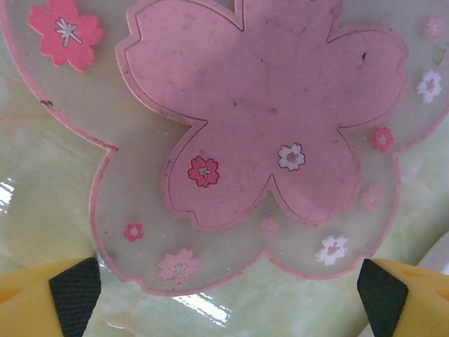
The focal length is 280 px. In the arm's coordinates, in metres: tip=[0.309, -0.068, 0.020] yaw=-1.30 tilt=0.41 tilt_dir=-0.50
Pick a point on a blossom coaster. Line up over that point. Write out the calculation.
Blossom coaster: at (265, 150)
Where the gripper would land: (221, 244)
Offset right in the image ≈ 0.016 m
Offset up in the image ≈ 0.034 m
Image right, in the arm's axes = (cos(yaw), sin(yaw)) = (cos(-1.30), sin(-1.30)) = (0.267, -0.964)
Image up, in the arm's axes = (-sin(yaw), cos(yaw)) = (0.964, 0.267)
Move = offset right × image right + offset up × image up = 0.016 × (0.267, -0.964) + 0.034 × (0.964, 0.267) = (0.037, -0.006) m
Target = tip + move = (0.309, -0.068) + (0.037, -0.006) = (0.346, -0.074) m
Distance to move = √(0.037² + (-0.006)²) = 0.037 m
Lined up to begin with (within 0.02 m)? 0.037 ≥ 0.02, so no
